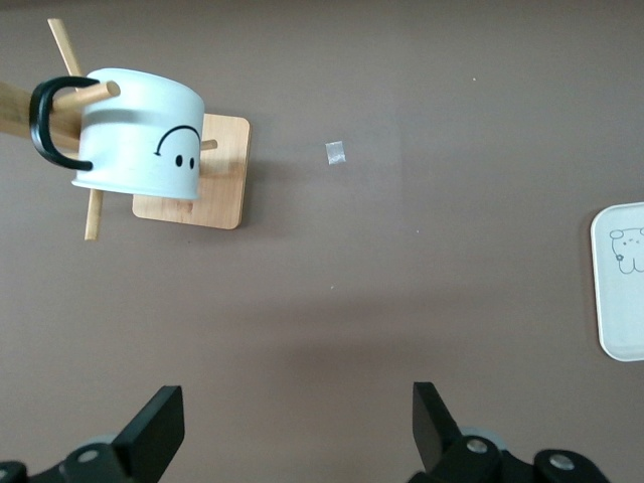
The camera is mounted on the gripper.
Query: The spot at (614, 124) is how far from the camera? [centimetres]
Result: 53.0 centimetres
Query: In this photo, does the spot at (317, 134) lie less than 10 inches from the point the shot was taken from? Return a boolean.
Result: false
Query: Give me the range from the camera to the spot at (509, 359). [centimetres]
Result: 56.0 centimetres
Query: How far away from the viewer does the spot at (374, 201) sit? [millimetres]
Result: 556 millimetres
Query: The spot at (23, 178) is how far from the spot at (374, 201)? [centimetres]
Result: 53.0 centimetres
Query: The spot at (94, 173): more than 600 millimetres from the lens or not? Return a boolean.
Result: false
